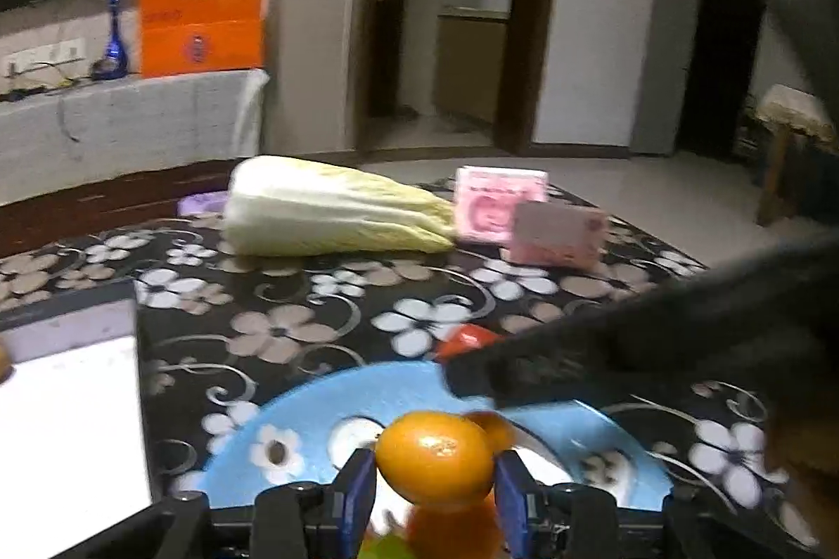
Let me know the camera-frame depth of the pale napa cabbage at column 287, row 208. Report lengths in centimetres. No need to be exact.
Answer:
40 centimetres, roughly.
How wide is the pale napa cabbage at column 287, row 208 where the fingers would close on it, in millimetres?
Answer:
Roughly 73 millimetres.
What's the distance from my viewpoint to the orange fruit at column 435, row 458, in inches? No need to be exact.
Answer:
Roughly 5 inches from the viewpoint.
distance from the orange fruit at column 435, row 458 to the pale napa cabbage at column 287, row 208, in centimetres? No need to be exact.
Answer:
They're about 32 centimetres apart.
